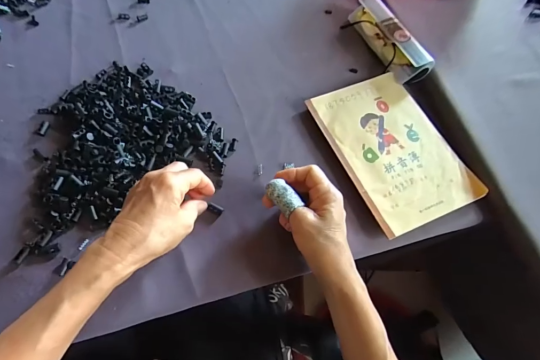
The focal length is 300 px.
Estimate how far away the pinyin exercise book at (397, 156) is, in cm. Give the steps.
Edge pixels: (357, 82), (441, 217)
True span ≈ 20.4 cm
Span in the image = sqrt((441 - 357)^2 + (217 - 82)^2) = 159 px
Depth = focal length * true span / span in the image = 300 * 20.4 / 159 = 38.5 cm
